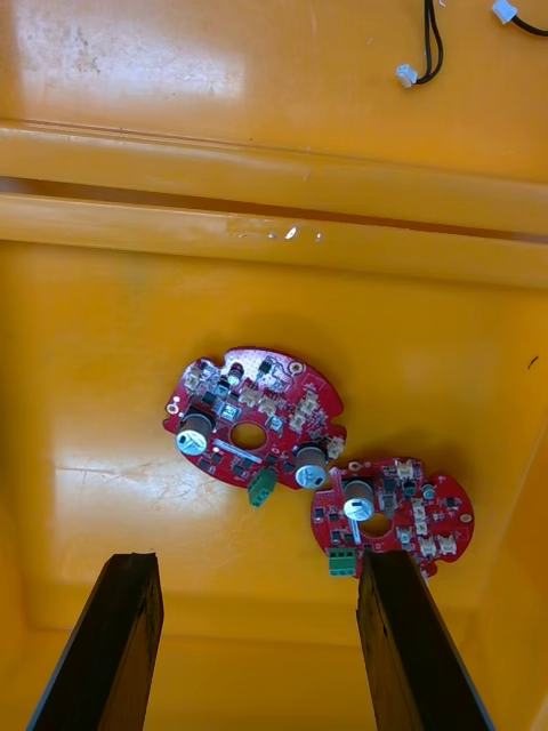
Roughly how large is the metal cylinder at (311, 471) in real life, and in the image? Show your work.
Real size ≈ 2.1 cm
Edge pixels: (311, 447), (311, 488)
Apparent size = 488 - 447 = 41 px
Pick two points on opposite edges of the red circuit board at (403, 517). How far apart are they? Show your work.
Real size ≈ 9.1 cm
Edge pixels: (311, 517), (473, 517)
Apparent size = 473 - 311 = 162 px
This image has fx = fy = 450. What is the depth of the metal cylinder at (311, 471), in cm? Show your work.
Distance = focal length · real size / apparent size = 450 · 2.1 / 41 = 23.0 cm
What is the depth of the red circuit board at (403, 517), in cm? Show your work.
Distance = focal length · real size / apparent size = 450 · 9.1 / 162 = 25.3 cm
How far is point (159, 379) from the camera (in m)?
0.236
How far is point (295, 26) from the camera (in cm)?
18.0
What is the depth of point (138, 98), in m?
0.190
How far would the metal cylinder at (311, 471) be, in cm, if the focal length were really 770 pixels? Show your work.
Distance = focal length · real size / apparent size = 770 · 2.1 / 41 = 39.4 cm
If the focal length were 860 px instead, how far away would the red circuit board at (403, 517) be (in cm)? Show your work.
Distance = focal length · real size / apparent size = 860 · 9.1 / 162 = 48.3 cm
